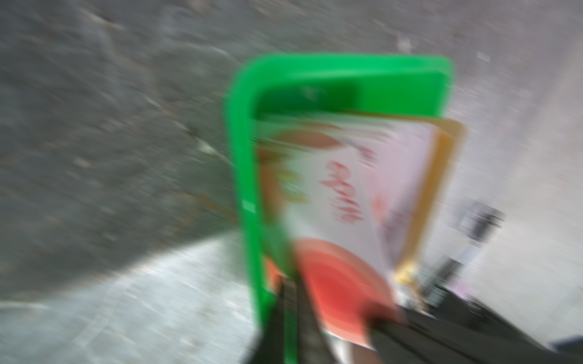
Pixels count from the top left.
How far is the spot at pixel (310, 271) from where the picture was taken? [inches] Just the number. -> 3.4
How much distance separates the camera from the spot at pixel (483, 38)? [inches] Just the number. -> 6.9
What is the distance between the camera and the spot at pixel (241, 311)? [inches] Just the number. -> 5.1
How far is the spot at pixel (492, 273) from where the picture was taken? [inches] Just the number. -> 23.6
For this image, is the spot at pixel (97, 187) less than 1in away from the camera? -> No.
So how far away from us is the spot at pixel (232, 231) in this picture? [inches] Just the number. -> 4.1
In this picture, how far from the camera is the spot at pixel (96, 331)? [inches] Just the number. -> 3.4
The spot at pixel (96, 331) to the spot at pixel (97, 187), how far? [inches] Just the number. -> 2.5
